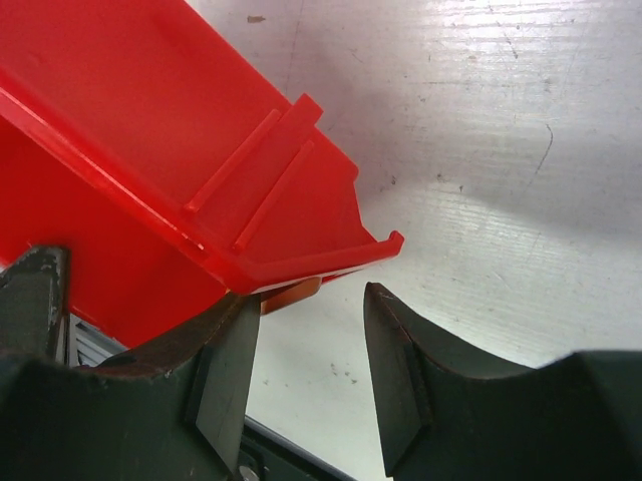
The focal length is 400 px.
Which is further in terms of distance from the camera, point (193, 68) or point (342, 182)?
point (342, 182)

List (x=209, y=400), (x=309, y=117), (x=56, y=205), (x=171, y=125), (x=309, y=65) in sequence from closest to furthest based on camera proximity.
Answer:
(x=209, y=400) < (x=171, y=125) < (x=309, y=117) < (x=56, y=205) < (x=309, y=65)

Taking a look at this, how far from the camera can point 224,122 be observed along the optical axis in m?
0.119

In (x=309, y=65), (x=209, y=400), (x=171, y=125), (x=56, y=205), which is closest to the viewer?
(x=209, y=400)

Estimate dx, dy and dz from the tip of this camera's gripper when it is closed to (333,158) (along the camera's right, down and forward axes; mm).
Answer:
(9, -50, 5)

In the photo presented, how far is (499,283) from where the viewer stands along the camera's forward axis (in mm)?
191

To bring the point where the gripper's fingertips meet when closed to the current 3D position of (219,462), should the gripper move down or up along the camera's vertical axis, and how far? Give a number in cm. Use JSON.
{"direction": "down", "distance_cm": 3.1}

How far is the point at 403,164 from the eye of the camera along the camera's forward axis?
195mm

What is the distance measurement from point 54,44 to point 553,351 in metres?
0.226

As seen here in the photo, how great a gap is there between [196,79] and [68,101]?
0.127 feet

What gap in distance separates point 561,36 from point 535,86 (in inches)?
0.71

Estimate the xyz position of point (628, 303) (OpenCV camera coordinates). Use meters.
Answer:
(0.130, 0.027, 0.163)

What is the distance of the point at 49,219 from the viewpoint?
0.179m

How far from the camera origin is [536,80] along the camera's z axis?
0.150 m

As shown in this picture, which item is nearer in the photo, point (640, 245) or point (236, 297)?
point (236, 297)

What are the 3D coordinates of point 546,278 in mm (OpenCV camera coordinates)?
(103, 18, 178)

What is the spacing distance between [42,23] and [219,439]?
4.20 inches

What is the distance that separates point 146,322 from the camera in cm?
19.8

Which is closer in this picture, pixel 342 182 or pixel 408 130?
pixel 342 182

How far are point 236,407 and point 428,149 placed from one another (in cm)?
13.9

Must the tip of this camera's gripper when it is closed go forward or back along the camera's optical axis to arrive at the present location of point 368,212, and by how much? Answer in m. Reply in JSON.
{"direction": "forward", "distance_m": 0.068}

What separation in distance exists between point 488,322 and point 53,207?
21.8 cm

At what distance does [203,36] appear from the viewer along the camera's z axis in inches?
5.01

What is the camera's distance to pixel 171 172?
0.100 meters

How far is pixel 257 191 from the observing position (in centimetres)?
11.7

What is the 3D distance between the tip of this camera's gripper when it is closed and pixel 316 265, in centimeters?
3.3

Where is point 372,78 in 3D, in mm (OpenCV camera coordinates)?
(25, -76, 186)
